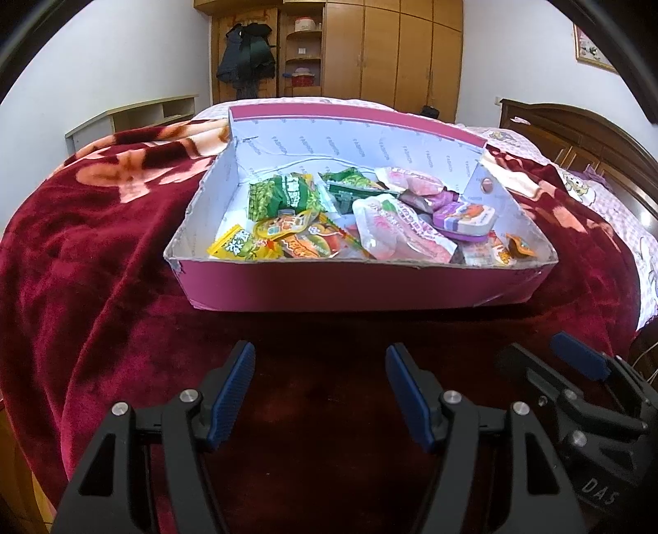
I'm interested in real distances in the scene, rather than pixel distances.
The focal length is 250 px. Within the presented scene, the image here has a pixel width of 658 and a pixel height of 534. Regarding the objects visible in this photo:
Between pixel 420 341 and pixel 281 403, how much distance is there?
0.10 meters

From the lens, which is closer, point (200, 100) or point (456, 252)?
point (456, 252)

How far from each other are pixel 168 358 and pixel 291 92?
3183mm

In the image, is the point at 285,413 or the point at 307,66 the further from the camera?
the point at 307,66

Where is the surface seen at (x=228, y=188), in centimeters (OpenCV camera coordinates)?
(-8.5, -8.7, 21.8)

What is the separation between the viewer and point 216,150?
1.311 ft

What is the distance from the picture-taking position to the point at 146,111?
1036mm

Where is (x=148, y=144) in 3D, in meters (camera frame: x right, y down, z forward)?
(-0.295, -0.237, 0.318)

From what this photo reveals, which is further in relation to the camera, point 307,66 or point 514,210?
point 307,66

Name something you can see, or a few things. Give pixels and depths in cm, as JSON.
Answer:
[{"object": "dark red blanket", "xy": [103, 267], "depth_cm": 14.4}, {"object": "purple-rimmed tub", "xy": [465, 220], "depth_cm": 16.0}]

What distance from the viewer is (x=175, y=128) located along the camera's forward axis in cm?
36.0

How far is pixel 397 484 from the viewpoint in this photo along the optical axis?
91 millimetres

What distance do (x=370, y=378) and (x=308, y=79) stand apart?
3.17 m

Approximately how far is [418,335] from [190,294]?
0.15 meters

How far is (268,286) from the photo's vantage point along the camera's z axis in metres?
0.13

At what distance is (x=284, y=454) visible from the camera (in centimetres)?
10.3

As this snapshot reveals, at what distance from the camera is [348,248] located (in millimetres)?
163

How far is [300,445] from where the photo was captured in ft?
0.35
